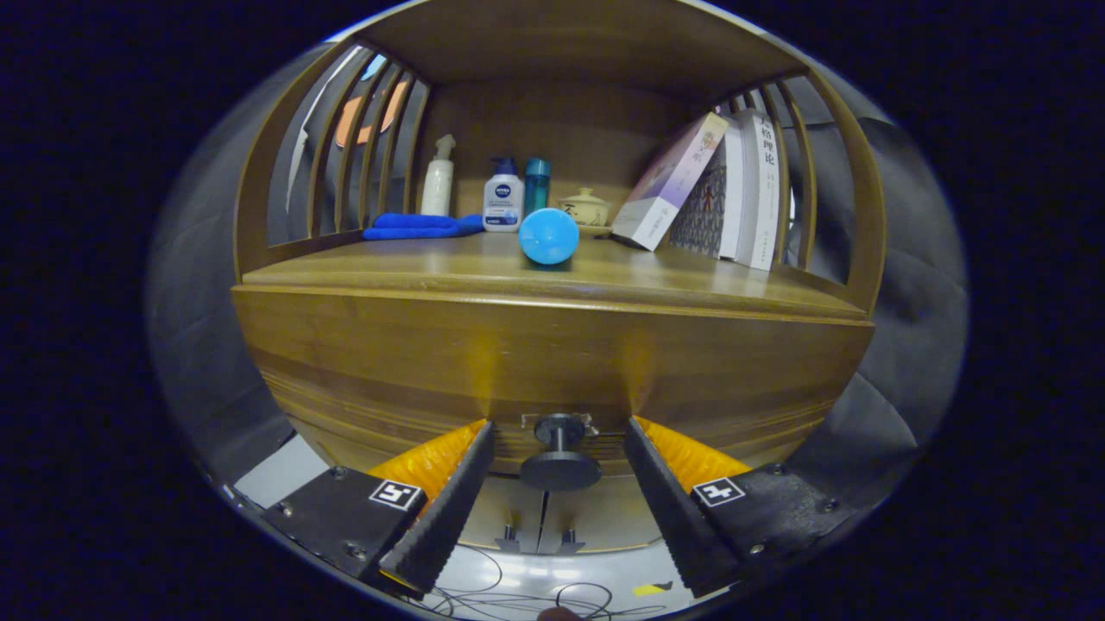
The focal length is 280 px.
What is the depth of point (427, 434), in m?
0.139
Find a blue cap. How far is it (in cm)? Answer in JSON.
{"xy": [535, 166], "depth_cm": 36.3}
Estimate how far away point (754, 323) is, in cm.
11.1
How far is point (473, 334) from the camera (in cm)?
11.0
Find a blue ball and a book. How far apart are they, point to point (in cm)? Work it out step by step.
Blue ball: at (550, 231), depth ≈ 12.8 cm
Book: at (661, 191), depth ≈ 25.2 cm
Gap in the image plane ≈ 15.3 cm
Depth gap = 25.2 - 12.8 = 12.4 cm
Straight-line distance = √(gap in the image plane² + depth gap²) = √(15.3² + 12.4²) = 19.7 cm
